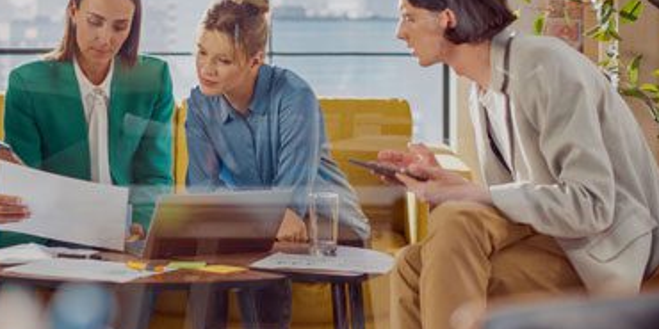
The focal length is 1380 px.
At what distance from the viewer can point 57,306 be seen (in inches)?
110

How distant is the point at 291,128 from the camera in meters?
2.96

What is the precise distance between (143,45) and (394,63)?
1.76ft

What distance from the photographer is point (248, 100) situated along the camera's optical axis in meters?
2.91

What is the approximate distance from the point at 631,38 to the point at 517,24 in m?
0.39

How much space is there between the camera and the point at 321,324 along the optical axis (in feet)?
9.85

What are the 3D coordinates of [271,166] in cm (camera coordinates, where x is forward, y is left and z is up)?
(295, 12, 0)

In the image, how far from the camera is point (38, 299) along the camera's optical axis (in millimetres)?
2796

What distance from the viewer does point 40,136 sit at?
2874 mm

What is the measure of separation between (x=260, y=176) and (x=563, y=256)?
0.72 meters

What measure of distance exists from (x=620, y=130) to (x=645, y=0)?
1.25 ft

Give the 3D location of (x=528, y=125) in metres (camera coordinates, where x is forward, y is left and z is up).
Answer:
(3.03, -0.43, 0.09)

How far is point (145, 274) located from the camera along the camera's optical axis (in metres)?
2.88

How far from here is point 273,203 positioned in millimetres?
2950

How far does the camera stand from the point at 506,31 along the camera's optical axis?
3.05 meters

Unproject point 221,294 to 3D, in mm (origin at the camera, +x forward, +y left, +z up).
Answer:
(2991, 233, -282)

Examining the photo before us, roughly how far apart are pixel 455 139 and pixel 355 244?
1.03ft

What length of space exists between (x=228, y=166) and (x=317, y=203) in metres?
0.21
